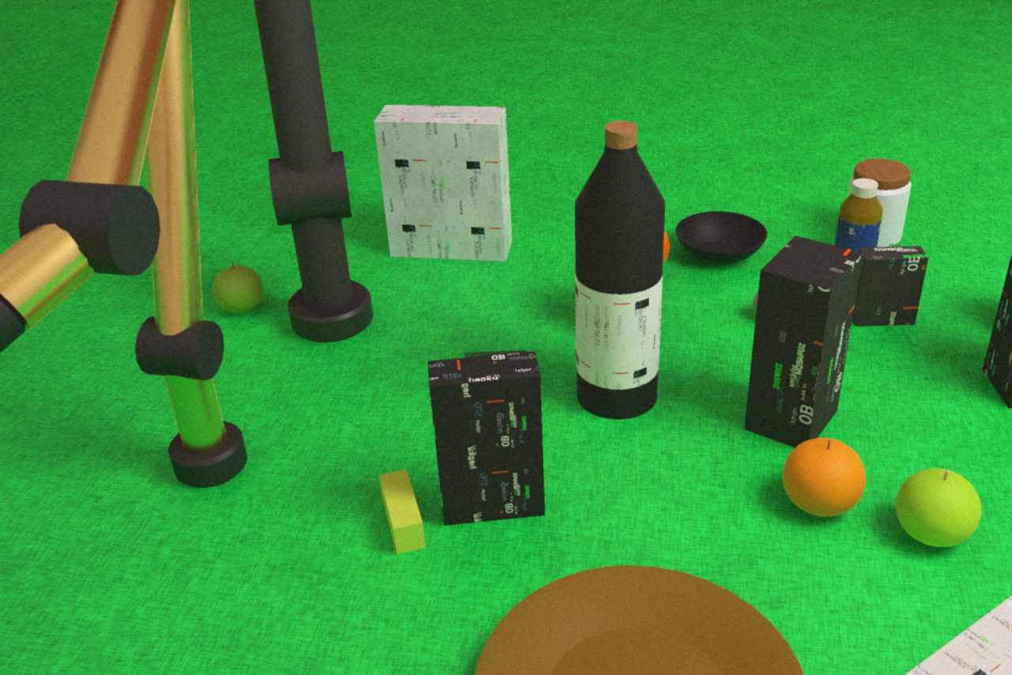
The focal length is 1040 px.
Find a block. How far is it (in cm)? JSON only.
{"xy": [402, 511], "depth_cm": 95.3}
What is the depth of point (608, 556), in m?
0.94
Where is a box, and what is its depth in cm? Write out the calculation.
Pixel: (801, 340)
Edge pixels: (782, 443), (815, 240)
Span in pixels = √((815 - 782)² + (443 - 240)²) = 206 px
True span ≈ 20.8 cm
Depth = focal length × true span / span in pixels = 1040 × 20.8 / 206 = 105.0 cm
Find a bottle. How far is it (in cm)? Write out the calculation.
Pixel: (859, 216)
Edge pixels: (840, 211), (881, 218)
Span in pixels = √((881 - 840)² + (218 - 211)²) = 42 px
True span ≈ 5.1 cm
Depth = focal length × true span / span in pixels = 1040 × 5.1 / 42 = 126.3 cm
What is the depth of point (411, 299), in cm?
132.8
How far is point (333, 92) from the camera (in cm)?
198.0
